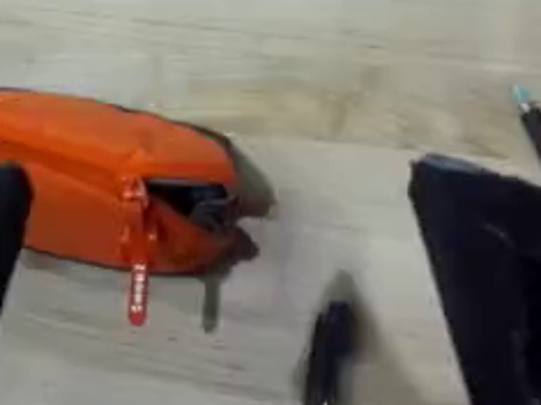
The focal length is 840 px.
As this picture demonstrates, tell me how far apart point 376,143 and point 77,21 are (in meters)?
0.201

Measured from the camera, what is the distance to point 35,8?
20.34 inches

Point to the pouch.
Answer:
(40, 176)

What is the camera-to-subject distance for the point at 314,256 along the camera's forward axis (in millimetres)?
441

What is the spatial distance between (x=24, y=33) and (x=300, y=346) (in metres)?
0.258

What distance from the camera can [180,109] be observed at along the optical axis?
47.7 centimetres

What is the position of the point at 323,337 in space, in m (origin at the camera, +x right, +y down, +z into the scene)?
(0.025, 0.065, 0.423)

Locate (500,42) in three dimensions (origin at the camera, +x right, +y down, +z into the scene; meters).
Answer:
(0.120, -0.084, 0.444)

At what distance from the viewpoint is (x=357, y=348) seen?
16.81 inches

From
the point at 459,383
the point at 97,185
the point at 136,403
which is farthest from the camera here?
the point at 136,403

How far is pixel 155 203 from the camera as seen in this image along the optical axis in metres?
0.381

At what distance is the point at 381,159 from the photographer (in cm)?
44.5

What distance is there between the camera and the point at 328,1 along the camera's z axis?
0.471 meters

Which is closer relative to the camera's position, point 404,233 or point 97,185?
point 97,185

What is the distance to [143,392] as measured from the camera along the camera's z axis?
446 mm

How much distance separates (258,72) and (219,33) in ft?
0.117

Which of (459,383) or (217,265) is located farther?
(217,265)
